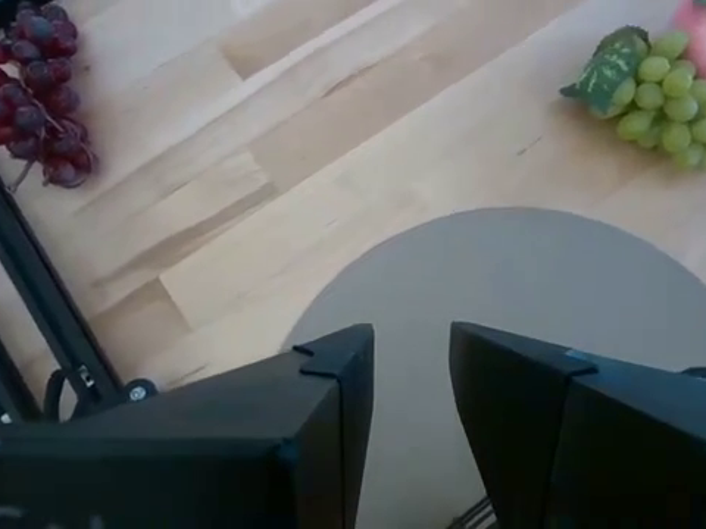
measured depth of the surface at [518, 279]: 33.9 cm
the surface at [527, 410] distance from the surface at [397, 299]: 26.3 cm
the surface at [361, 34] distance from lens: 37.8 cm
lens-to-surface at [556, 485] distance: 6.7 cm
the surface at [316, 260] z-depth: 34.4 cm
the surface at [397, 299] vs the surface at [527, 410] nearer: the surface at [527, 410]
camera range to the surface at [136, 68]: 37.4 cm
